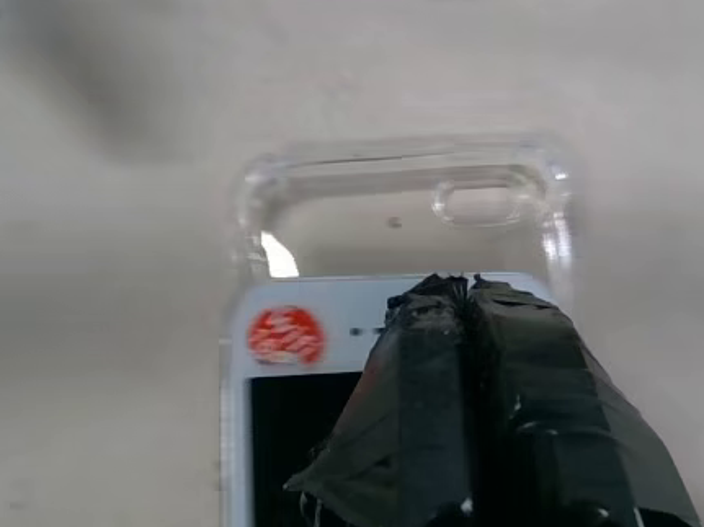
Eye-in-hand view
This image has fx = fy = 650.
Could you estimate how far point (43, 136) is from the camera? Roughly is fine.
12 centimeters
Distance of point (147, 172) relative to point (521, 97)? Roughly is fine.
7 centimeters
How much distance lies between point (552, 333) and point (213, 72), point to point? Roughly is fine.
8 centimeters
Which has the lower depth value, point (361, 154) or point (552, 333)?
point (552, 333)
Compute the depth of point (213, 72) in camera coordinates. Roughly is fine.
13 centimeters
What's the distance to point (229, 84) from the camera position? Roughly is fine.
12 centimeters
From the camera, how far is point (147, 172)? Roughly is fine.
12 centimeters
What distance separates point (43, 136) from point (229, 84)? Roughly is fine.
4 centimeters
